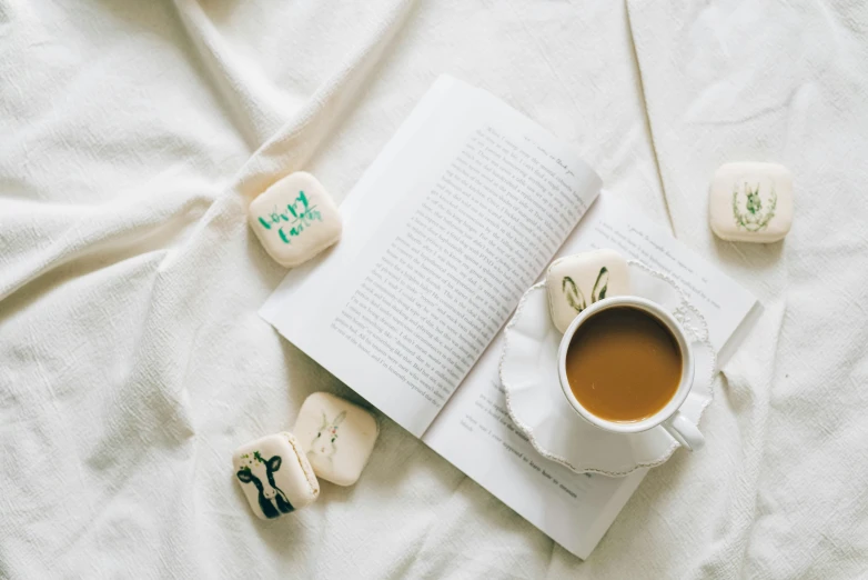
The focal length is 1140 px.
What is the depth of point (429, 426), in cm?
77.6
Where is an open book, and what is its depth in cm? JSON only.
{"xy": [466, 290], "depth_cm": 77.0}
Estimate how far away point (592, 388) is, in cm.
72.1
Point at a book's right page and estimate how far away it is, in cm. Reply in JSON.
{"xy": [512, 452], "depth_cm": 77.4}
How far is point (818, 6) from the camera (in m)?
0.808
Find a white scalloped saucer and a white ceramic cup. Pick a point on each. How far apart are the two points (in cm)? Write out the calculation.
White scalloped saucer: at (552, 403), depth ≈ 75.1 cm
White ceramic cup: at (670, 407), depth ≈ 70.3 cm
Offset across the image ≈ 6.9 cm
Depth offset = 75.1 - 70.3 = 4.8 cm
Straight-line distance = √(offset across the image² + depth offset²) = √(6.9² + 4.8²) = 8.4 cm
